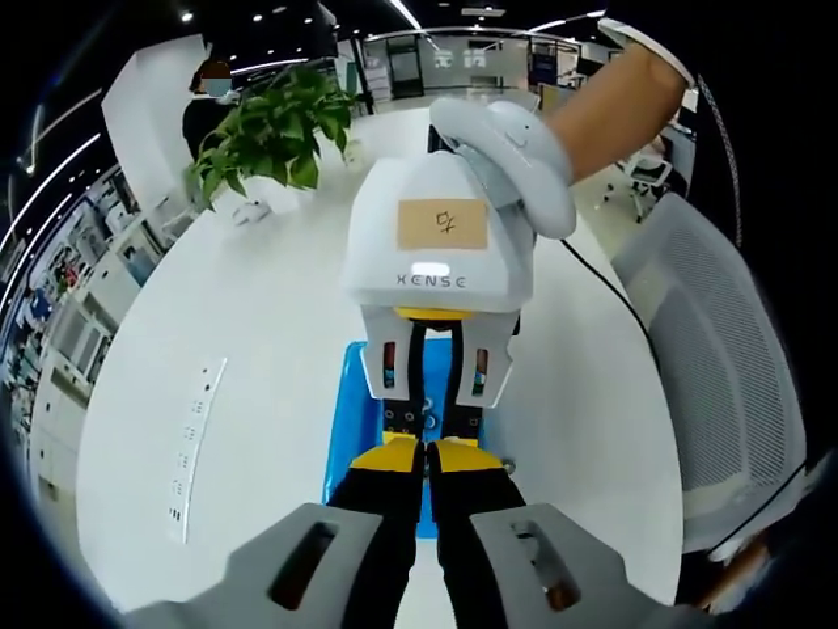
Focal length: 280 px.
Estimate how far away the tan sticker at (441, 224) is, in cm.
8.0
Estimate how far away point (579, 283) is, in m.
0.340
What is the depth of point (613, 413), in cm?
22.6
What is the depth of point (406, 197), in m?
0.076
